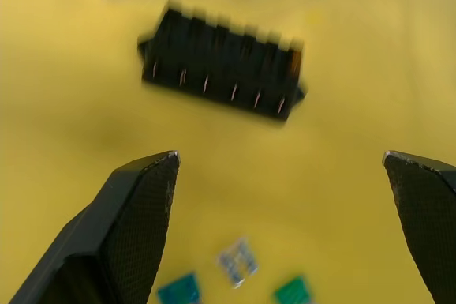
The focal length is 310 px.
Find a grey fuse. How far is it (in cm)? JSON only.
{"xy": [237, 259], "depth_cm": 15.2}
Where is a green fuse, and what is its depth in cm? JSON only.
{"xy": [293, 295], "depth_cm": 15.0}
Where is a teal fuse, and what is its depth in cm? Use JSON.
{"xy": [179, 294], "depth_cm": 13.9}
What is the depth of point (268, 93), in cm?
19.1
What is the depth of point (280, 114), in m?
0.198
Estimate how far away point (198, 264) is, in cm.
14.6
